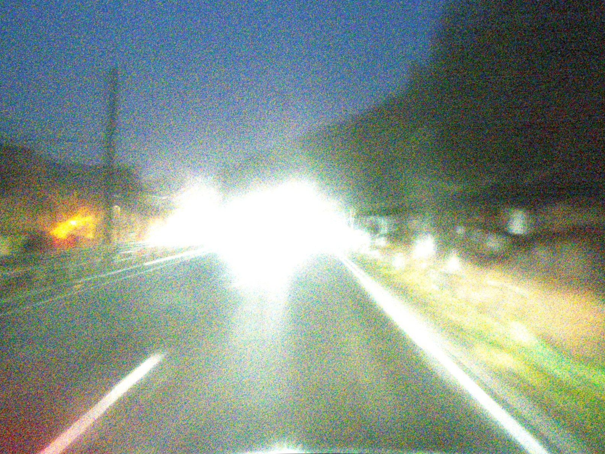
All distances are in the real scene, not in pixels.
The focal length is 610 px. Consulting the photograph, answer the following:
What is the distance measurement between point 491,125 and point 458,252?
13849mm

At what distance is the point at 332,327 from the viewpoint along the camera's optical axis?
366 inches

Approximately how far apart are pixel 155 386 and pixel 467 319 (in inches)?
202

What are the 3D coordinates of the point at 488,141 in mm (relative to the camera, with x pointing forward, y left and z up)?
(27163, -8376, 3650)

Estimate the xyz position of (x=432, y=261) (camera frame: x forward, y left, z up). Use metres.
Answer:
(14.37, -3.07, -0.79)

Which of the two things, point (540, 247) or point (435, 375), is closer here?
point (435, 375)

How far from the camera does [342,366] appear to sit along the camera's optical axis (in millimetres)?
6778

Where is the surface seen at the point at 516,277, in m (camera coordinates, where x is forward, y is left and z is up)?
(8.40, -2.97, -0.67)

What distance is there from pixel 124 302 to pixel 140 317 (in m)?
1.90

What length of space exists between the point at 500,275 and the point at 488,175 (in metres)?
15.2

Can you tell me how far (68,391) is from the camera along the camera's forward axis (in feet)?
18.7

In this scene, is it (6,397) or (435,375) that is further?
(435,375)

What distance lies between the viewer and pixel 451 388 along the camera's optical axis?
19.8 feet

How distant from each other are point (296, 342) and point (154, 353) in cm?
197

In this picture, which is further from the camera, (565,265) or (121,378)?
(565,265)

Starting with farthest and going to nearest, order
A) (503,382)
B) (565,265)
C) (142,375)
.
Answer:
(565,265) > (142,375) > (503,382)

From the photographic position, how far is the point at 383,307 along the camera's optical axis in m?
11.6

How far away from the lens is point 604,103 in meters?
15.6

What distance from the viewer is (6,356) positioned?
20.6ft

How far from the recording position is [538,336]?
7.31 meters

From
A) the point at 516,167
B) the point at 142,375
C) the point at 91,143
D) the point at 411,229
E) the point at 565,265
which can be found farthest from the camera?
the point at 91,143

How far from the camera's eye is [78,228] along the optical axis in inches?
1105

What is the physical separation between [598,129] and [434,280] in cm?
643
